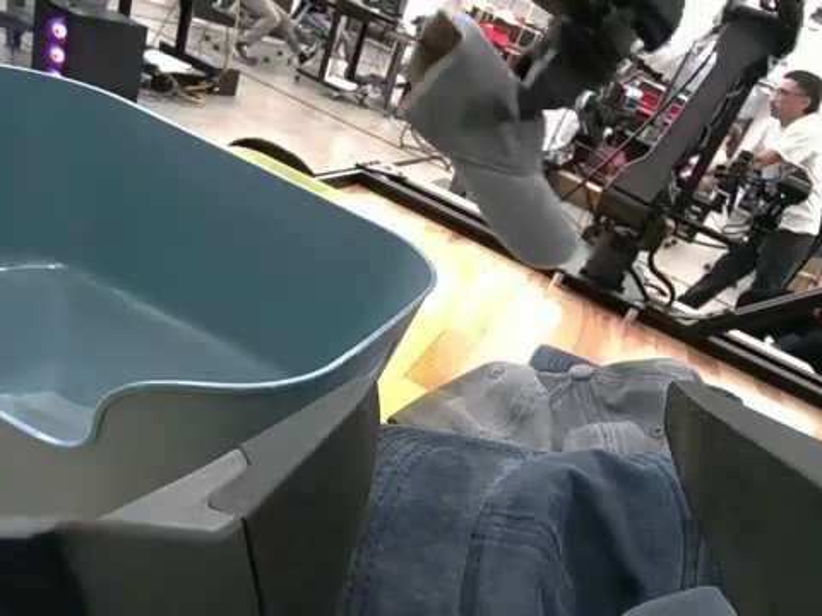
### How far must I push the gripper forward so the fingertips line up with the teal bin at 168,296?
23.7 centimetres more.

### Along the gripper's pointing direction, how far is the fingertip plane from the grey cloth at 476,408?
19.3 centimetres in the pointing direction.

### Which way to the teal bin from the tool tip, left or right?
From what I can see, left.

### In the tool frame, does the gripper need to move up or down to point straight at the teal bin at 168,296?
In the end effector's frame, pointing straight at the teal bin at 168,296 requires the gripper to move down.

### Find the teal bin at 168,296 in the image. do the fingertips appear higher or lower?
The fingertips are lower in the image.

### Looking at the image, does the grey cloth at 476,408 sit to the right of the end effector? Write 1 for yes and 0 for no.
0

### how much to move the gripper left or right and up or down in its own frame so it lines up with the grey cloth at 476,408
It's 1.5 centimetres to the left and 10.9 centimetres down.

